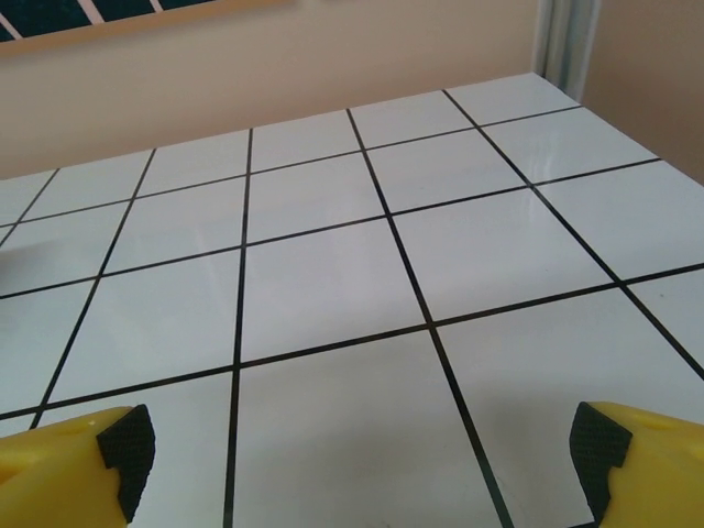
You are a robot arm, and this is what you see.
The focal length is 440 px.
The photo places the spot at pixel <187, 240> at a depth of 310 mm.
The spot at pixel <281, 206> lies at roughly 326 mm from the camera.
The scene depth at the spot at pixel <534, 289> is 229 mm.
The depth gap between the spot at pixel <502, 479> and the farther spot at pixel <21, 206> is 227 mm.
